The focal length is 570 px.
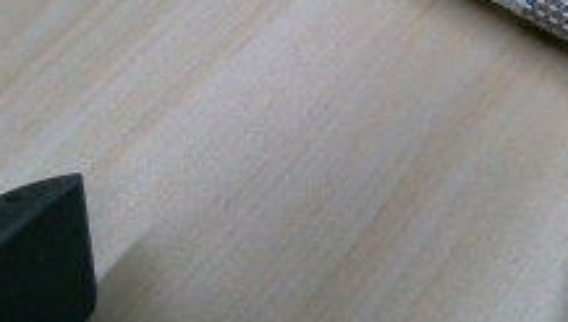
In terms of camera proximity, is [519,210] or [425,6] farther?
[425,6]

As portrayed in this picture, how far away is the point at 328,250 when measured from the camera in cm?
10.2

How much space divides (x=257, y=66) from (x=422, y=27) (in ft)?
0.12

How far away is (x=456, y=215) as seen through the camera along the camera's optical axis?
103 millimetres

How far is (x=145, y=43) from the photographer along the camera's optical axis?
0.12 meters

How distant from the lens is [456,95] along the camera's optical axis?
0.12m

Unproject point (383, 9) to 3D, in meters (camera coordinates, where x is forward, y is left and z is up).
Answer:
(0.125, -0.022, 0.034)

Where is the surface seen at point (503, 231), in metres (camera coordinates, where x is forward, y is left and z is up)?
(0.102, -0.040, -0.013)

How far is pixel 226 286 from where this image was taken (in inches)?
3.95

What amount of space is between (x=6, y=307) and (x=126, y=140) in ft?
0.17

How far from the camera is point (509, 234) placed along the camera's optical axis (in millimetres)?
101

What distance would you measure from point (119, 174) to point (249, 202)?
0.086 ft

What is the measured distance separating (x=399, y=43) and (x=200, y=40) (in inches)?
1.69

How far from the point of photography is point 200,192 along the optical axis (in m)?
0.11

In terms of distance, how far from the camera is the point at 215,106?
0.382ft

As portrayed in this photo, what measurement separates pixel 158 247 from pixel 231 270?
14 mm

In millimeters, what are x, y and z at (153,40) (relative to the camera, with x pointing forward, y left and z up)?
(124, 28, 26)

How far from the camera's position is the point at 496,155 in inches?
4.26

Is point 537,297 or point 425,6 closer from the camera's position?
point 537,297

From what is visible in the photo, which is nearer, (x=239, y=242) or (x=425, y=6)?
(x=239, y=242)

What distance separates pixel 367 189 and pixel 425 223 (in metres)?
0.01
